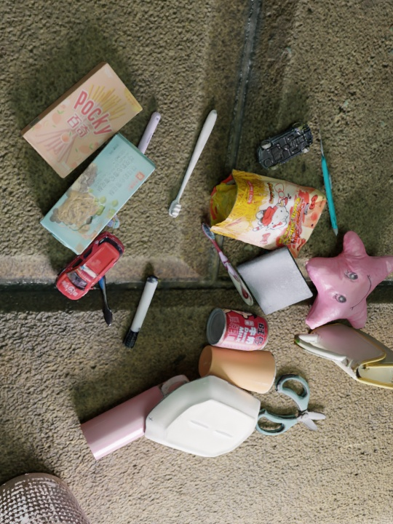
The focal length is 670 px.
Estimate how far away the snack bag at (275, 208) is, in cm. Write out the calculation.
Opposite edges: (210, 194), (316, 224)
Physical size parallel to the image plane: about 18.4 cm
Apparent size = sqrt((316 - 210)^2 + (224 - 194)^2) = 110 px
Depth = focal length * physical size / apparent size = 670 * 18.4 / 110 = 112.1 cm
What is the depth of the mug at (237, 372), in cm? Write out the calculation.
Opposite edges: (198, 365), (275, 373)
Physical size parallel to the image plane: about 13.9 cm
Apparent size = sqrt((275 - 198)^2 + (373 - 365)^2) = 77 px
Depth = focal length * physical size / apparent size = 670 * 13.9 / 77 = 120.9 cm
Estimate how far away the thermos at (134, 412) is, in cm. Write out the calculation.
Opposite edges: (84, 435), (188, 380)
Physical size parallel to the image plane: about 20.1 cm
Apparent size = sqrt((188 - 84)^2 + (435 - 380)^2) = 118 px
Depth = focal length * physical size / apparent size = 670 * 20.1 / 118 = 114.1 cm
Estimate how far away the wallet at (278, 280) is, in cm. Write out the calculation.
Opposite edges: (260, 255), (288, 307)
Physical size parallel to the image plane: about 10.3 cm
Apparent size = sqrt((288 - 260)^2 + (307 - 255)^2) = 59 px
Depth = focal length * physical size / apparent size = 670 * 10.3 / 59 = 117.0 cm
